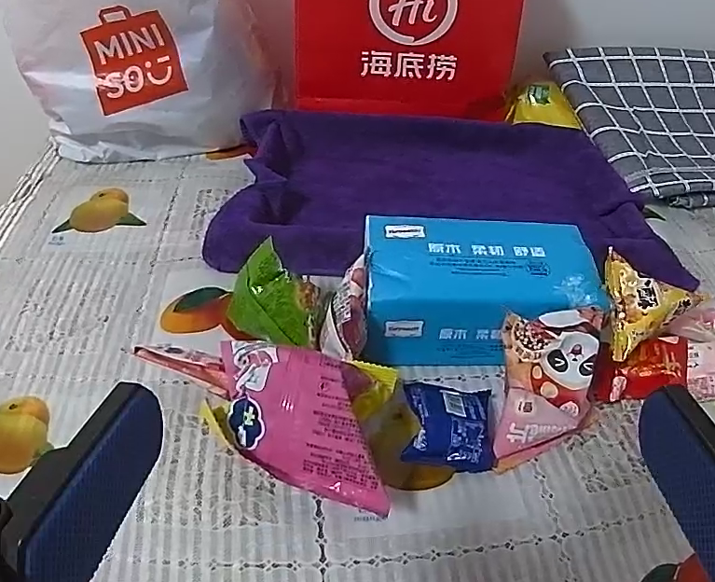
Input: How far does the camera sit from the spot at pixel <419, 350>? A rough figure will do. Tell me briefly.
Output: Roughly 36 cm from the viewpoint.
Input: What is the depth separation between the spot at pixel <481, 351> and the spot at pixel <475, 11>, the farther of the two? A rough figure will do. Tell me briefly.
Output: Just about 14 cm.
Input: distance the spot at pixel <419, 350> and the spot at pixel <475, 11>
A rough figure will do. Tell me briefly.
Output: Roughly 34 cm in a straight line.
Input: How much more distant from the viewpoint is the spot at pixel <451, 31> than the spot at pixel <207, 467>? A rough figure will do. Tell me briefly.
Output: Roughly 21 cm.
Input: How far away does the spot at pixel <319, 115> sit from the point where this was shot? A rough figure will do. Tell me briefly.
Output: About 56 cm from the camera.
Input: What is the depth value of the spot at pixel <708, 218>? A rough figure will do. Tell me briefly.
Output: Roughly 51 cm.
